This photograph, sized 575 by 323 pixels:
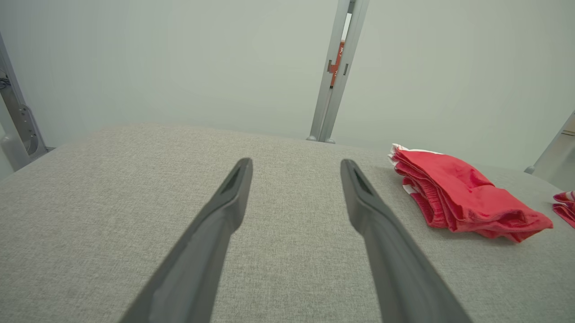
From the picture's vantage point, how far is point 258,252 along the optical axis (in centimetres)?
21.6

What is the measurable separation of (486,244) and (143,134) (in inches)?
21.86

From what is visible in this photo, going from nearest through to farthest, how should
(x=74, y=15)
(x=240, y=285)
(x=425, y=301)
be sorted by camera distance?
(x=425, y=301)
(x=240, y=285)
(x=74, y=15)

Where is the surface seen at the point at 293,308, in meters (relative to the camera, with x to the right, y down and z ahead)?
(0.004, 0.130, 0.180)

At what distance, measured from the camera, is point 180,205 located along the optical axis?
0.831 feet

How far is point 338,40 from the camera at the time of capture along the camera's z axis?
647 millimetres

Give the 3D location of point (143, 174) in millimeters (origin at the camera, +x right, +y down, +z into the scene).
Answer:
(-196, 28, 291)

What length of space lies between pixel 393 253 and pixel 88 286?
0.235 m

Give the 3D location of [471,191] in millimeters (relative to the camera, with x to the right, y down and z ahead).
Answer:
(239, 50, 279)

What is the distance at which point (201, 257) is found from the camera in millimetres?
60

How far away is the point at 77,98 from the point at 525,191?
49.72 inches

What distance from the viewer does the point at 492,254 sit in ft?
0.836

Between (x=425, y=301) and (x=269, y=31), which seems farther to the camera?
(x=269, y=31)

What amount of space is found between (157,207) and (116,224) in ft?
0.133

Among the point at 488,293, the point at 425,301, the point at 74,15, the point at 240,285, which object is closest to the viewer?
the point at 425,301

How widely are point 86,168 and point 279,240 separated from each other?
11.26 inches

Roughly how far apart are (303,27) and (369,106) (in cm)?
33.5

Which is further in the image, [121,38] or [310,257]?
[121,38]

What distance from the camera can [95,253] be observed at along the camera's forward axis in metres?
0.192

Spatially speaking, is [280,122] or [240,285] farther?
[280,122]

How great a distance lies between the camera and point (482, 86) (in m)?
0.724

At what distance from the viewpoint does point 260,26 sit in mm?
624

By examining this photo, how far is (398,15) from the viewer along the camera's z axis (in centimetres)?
61.6
